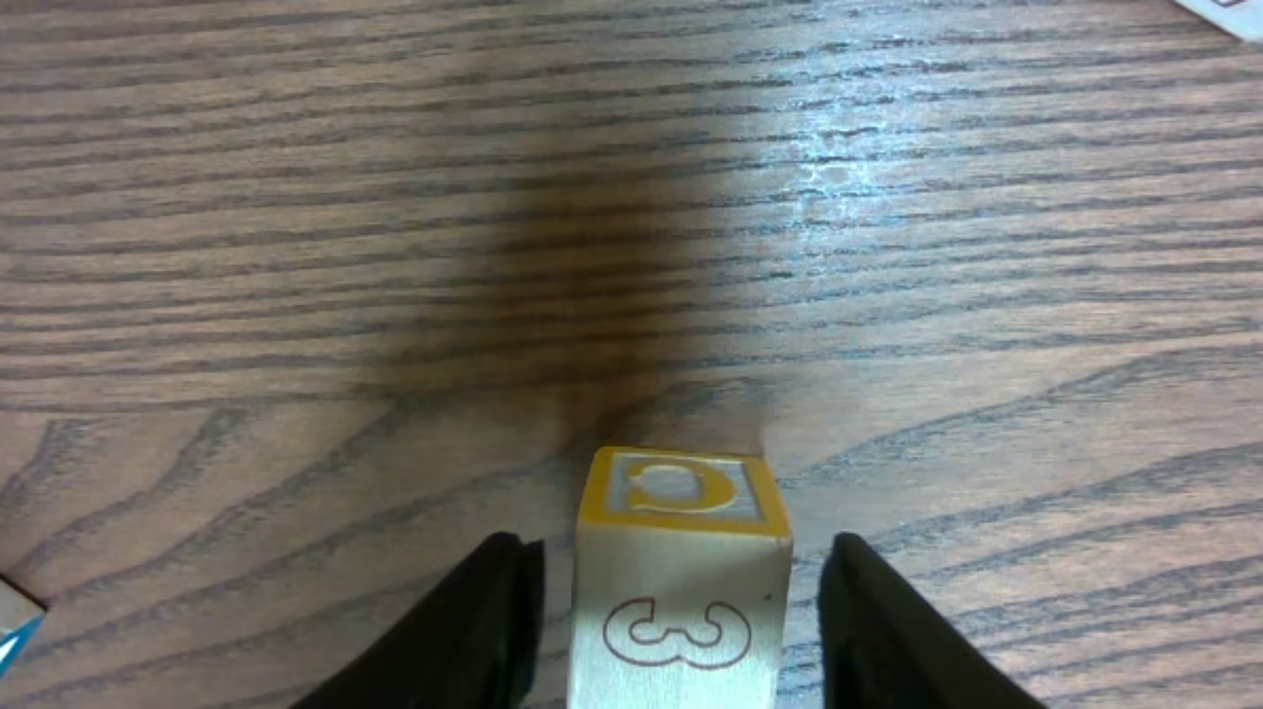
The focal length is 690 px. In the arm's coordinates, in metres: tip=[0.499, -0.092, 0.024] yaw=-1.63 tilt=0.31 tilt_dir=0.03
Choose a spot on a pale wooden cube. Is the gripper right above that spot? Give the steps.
Pale wooden cube: at (682, 525)
Going straight down, the gripper lands at: (652, 572)
Gap right in the image: about 0.005 m
Gap up in the image: about 0.008 m
Image right, in the arm's axes = (cos(yaw), sin(yaw)) = (cos(-1.63), sin(-1.63)) = (-0.059, -0.998)
Image up, in the arm's axes = (-sin(yaw), cos(yaw)) = (0.998, -0.059)
Move = gap right * image right + gap up * image up = 0.005 * (-0.059, -0.998) + 0.008 * (0.998, -0.059) = (0.008, -0.005) m
New position = tip + move = (0.499, -0.092) + (0.008, -0.005) = (0.507, -0.097) m
Distance to move = sqrt(0.008^2 + (-0.005)^2) = 0.009 m
Lined up (within 0.02 m)? 0.009 < 0.02, so yes
